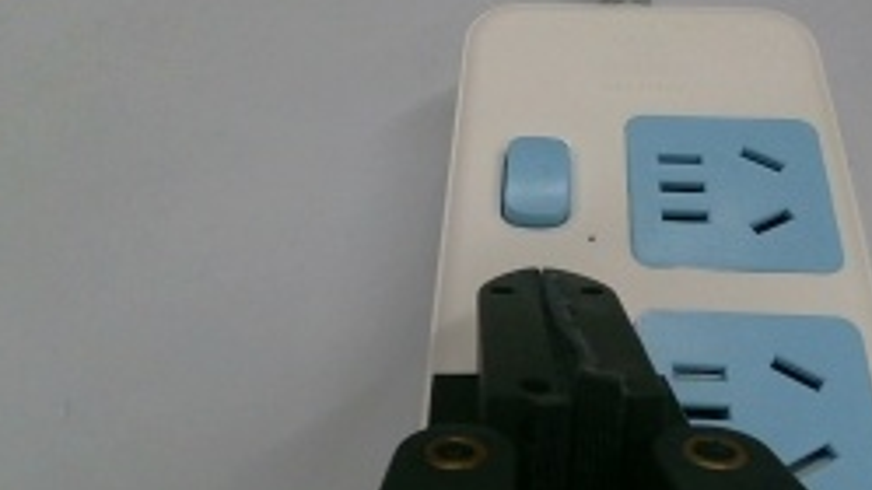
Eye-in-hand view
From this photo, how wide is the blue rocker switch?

1.1 centimetres wide.

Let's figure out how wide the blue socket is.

Around 3.4 centimetres, I'd say.

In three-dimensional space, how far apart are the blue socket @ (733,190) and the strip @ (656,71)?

3.2 centimetres or so.

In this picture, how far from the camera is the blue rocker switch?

Approximately 13.0 centimetres.

